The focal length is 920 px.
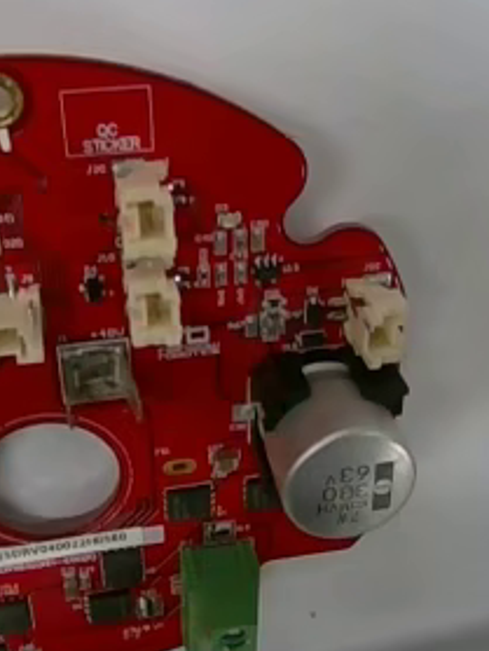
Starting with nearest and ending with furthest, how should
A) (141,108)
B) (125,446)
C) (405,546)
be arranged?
(141,108) → (125,446) → (405,546)

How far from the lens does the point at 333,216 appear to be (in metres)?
0.12

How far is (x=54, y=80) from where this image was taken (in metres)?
0.09

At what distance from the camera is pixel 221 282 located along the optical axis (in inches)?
4.22

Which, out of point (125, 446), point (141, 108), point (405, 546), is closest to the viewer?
point (141, 108)

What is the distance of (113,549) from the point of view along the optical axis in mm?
126

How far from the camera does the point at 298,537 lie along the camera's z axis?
0.13 metres

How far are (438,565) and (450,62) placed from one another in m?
0.08

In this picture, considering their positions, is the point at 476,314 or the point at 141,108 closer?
the point at 141,108

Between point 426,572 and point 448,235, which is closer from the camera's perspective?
point 448,235

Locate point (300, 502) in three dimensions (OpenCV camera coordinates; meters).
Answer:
(0.006, 0.020, 0.105)

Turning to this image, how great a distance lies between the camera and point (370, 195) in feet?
0.39

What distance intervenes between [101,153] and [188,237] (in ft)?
0.05

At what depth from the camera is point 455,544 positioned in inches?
5.65

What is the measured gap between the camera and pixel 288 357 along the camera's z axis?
0.11 metres

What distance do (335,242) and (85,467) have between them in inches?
1.73

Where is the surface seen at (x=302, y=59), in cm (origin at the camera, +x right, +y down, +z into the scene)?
(0.7, -3.3, 11.2)

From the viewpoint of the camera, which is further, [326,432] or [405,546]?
[405,546]

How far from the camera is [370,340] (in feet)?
0.36

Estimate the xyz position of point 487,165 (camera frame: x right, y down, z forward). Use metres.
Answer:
(0.032, -0.021, 0.122)

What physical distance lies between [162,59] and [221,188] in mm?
19

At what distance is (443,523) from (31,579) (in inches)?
2.40
